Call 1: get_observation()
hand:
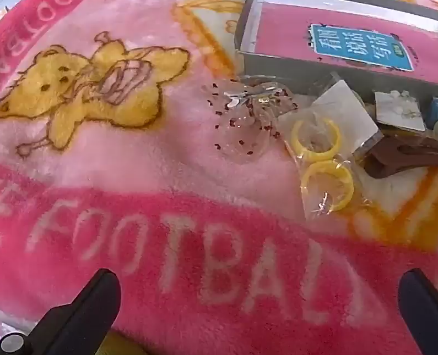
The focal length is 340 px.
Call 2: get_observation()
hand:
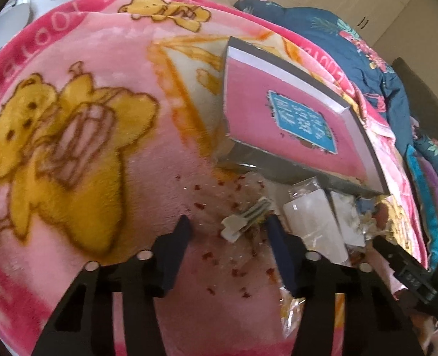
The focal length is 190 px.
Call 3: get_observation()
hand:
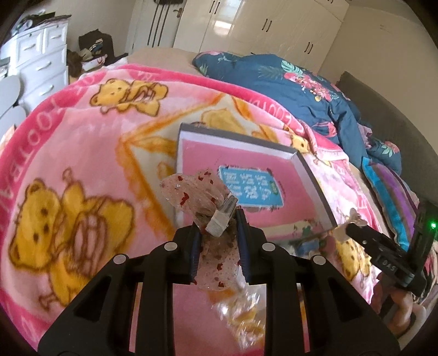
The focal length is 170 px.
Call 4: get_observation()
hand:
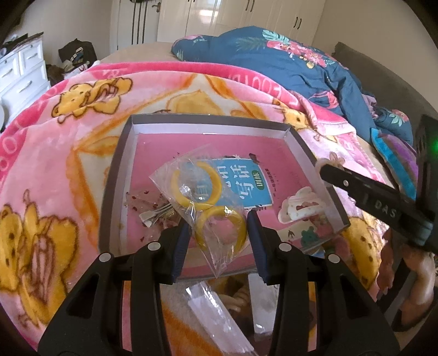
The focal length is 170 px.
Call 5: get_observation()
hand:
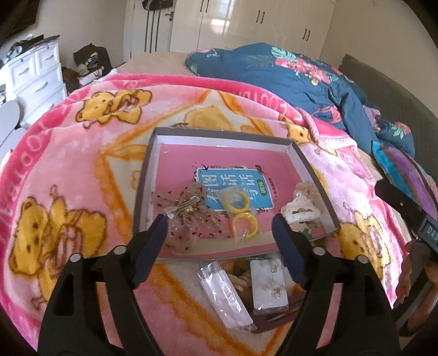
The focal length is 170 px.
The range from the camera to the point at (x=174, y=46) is 184.4 cm.
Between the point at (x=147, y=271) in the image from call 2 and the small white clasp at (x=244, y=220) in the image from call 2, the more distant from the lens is the small white clasp at (x=244, y=220) in the image from call 2.
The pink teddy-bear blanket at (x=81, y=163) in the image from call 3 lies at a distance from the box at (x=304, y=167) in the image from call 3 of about 46.7 cm.
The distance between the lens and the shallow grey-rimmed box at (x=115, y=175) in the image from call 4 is 16.8 cm.
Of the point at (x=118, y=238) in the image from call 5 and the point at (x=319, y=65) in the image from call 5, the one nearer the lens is the point at (x=118, y=238) in the image from call 5.
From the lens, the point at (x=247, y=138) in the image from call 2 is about 18.5 cm away.
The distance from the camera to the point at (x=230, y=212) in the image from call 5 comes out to 22.9 cm.
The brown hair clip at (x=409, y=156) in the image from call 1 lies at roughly 22.7 cm from the camera.
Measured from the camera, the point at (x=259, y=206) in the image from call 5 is 26.1 cm away.
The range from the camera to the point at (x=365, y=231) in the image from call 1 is 20.7 cm.
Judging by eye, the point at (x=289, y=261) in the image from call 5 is 7.6 cm from the camera.
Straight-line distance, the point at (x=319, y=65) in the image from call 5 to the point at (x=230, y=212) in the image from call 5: 114.7 cm.
